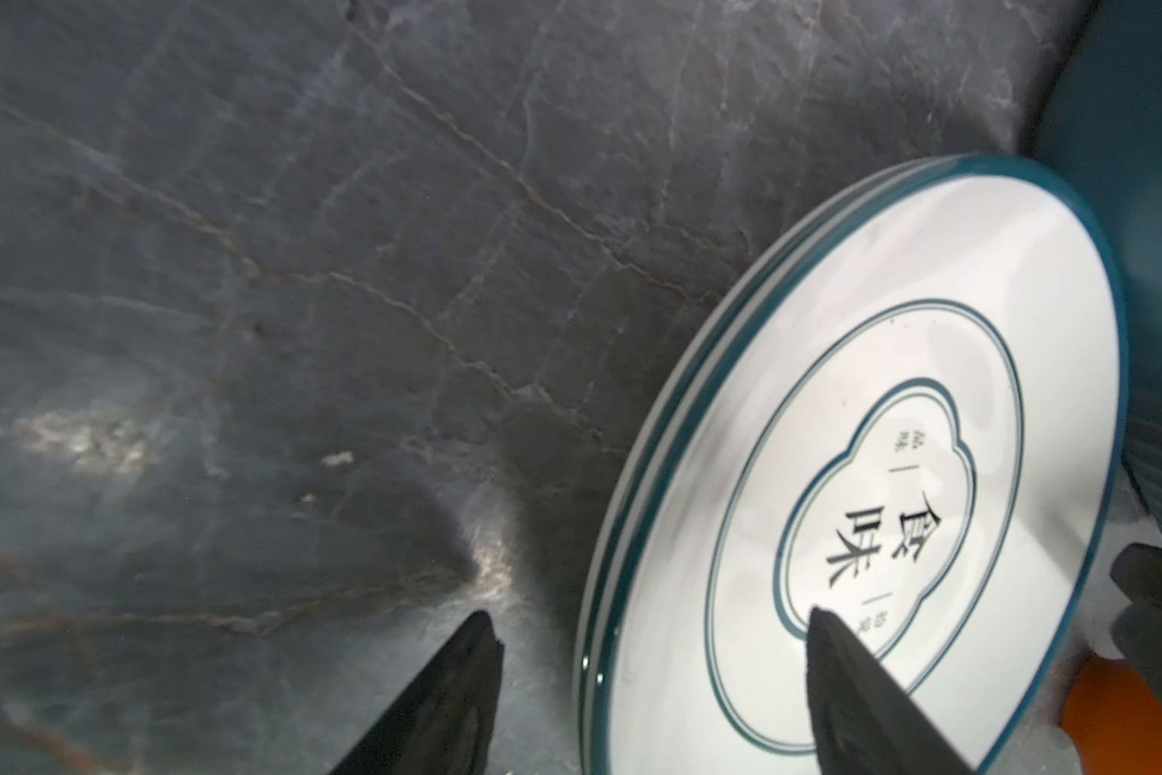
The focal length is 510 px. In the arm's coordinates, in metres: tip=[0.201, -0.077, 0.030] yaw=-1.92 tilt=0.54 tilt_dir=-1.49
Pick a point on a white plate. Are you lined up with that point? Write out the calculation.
White plate: at (875, 471)
Spot straight below the gripper: (647, 631)
Offset right in the image ≈ 0.079 m
Offset up in the image ≈ 0.004 m
Image right, in the arm's axes = (cos(yaw), sin(yaw)) = (cos(-1.92), sin(-1.92)) = (-0.342, -0.940)
Image up, in the arm's axes = (-sin(yaw), cos(yaw)) = (0.940, -0.342)
Move = offset right × image right + offset up × image up = 0.079 × (-0.342, -0.940) + 0.004 × (0.940, -0.342) = (-0.023, -0.076) m
Goal = tip + move = (0.201, -0.077) + (-0.023, -0.076) = (0.178, -0.153) m
Length of the move = √((-0.023)² + (-0.076)²) = 0.079 m
Lined up (within 0.02 m)? 0.079 ≥ 0.02, so no
